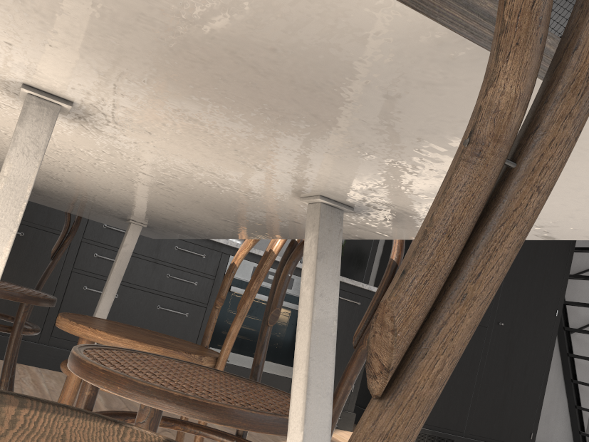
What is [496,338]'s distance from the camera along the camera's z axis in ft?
15.4

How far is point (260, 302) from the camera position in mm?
3878

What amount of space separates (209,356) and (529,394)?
3978 mm

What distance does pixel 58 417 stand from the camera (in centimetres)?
55

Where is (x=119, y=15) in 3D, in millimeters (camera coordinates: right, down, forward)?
(-118, -139, 425)

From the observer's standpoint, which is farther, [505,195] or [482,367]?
[482,367]

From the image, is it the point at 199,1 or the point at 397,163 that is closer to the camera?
the point at 199,1

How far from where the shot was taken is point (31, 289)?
2229 millimetres

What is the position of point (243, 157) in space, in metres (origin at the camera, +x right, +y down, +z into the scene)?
(-0.06, -0.07, 0.73)

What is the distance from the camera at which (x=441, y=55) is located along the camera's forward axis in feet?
1.18

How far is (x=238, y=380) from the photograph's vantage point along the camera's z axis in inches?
49.2

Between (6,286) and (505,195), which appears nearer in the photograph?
(505,195)

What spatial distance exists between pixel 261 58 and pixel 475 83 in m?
0.14

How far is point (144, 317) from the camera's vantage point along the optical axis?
11.7ft

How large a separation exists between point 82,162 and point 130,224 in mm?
878

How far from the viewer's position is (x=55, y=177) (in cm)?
140

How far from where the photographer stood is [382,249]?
500 centimetres

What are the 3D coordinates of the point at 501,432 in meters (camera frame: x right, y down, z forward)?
(1.53, 1.56, 4.70)

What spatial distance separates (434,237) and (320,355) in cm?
50

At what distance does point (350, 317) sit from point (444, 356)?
3941 mm

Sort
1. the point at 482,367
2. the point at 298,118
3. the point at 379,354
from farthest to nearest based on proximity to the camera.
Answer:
the point at 482,367 > the point at 298,118 > the point at 379,354

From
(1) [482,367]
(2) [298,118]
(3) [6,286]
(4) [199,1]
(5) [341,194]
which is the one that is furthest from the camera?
(1) [482,367]
